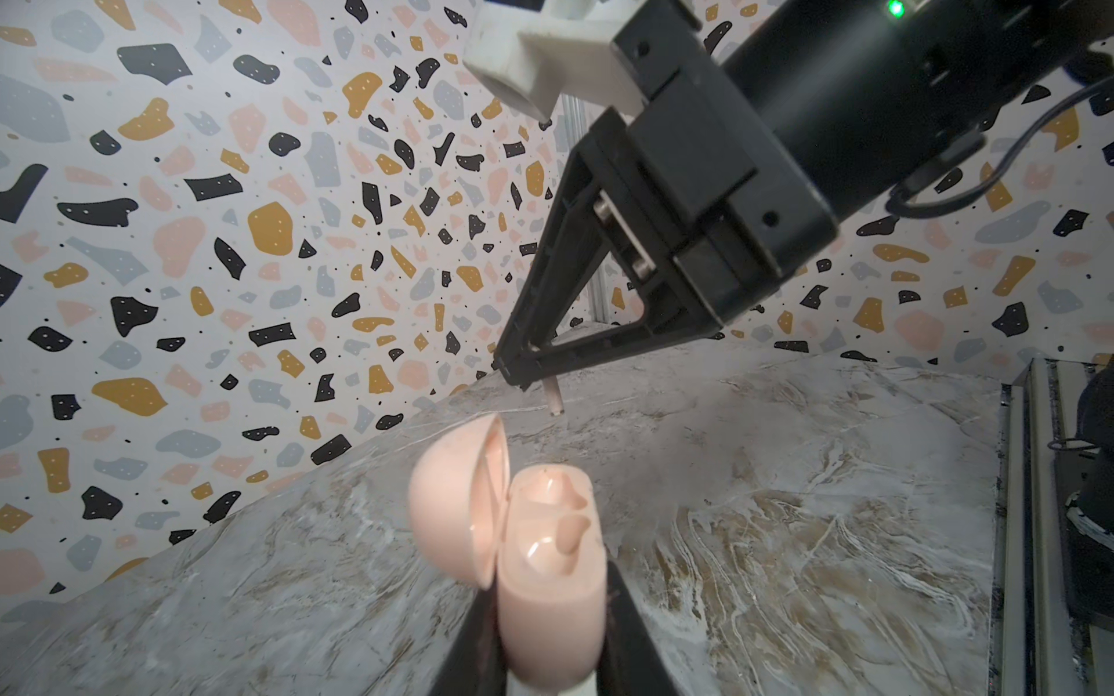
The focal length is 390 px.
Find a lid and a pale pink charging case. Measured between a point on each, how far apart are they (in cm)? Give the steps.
Lid: pixel (462, 472), depth ≈ 8.0 cm
Pale pink charging case: pixel (547, 581), depth ≈ 6.7 cm
Gap in the image plane ≈ 2.3 cm
Depth gap = 8.0 - 6.7 = 1.3 cm
Straight-line distance = √(gap in the image plane² + depth gap²) = √(2.3² + 1.3²) = 2.6 cm
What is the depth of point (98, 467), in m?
0.467
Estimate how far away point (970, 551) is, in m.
0.320
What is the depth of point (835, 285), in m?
0.661
